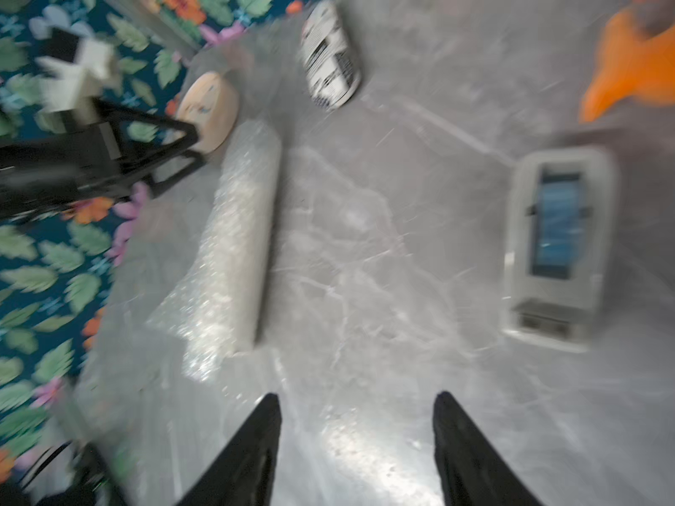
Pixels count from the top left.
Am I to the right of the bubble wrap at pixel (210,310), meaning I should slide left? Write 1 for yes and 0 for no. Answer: 1
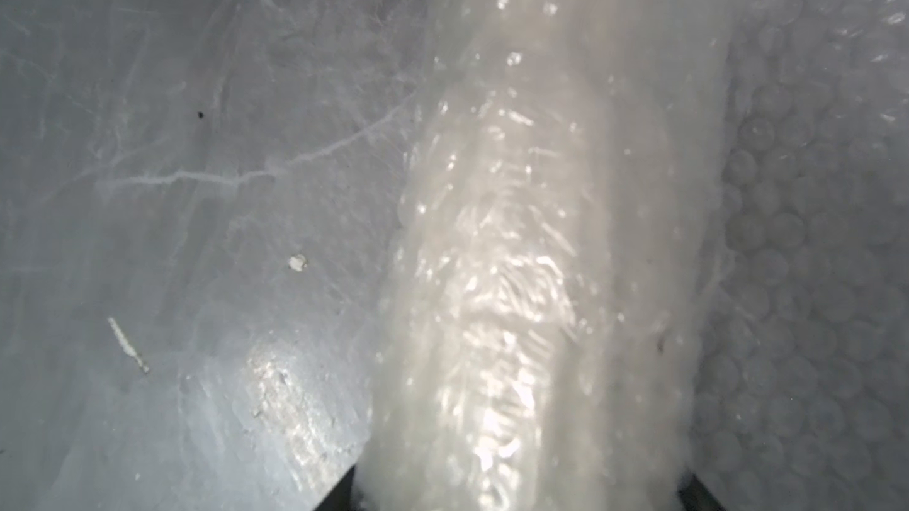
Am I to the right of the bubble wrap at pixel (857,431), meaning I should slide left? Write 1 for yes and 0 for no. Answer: 0
